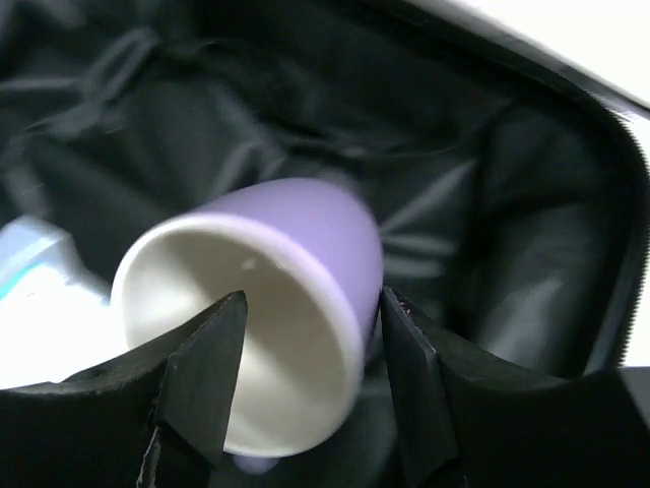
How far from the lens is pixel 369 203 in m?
0.248

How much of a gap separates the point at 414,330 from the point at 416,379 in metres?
0.013

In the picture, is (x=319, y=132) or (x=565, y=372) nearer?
(x=565, y=372)

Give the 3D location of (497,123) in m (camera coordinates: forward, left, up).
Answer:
(0.212, -0.090, 0.065)

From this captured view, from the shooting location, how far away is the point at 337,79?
248mm

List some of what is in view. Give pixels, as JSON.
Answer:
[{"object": "lilac cup", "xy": [295, 244]}]

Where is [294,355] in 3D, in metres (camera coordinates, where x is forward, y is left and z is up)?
(0.164, 0.013, -0.044)

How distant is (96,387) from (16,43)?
0.893ft

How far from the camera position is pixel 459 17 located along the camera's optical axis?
0.617 feet

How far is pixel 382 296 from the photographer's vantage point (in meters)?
0.148

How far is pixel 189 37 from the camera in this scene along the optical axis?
0.884ft

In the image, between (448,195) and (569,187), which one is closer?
(569,187)

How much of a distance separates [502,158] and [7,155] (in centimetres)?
29.6

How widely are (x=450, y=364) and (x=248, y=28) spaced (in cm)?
24.8

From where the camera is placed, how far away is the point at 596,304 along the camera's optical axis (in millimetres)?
156

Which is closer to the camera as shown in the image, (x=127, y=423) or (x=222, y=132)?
(x=127, y=423)

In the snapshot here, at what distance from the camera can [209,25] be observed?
0.263 m

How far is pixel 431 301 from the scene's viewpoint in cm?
22.3
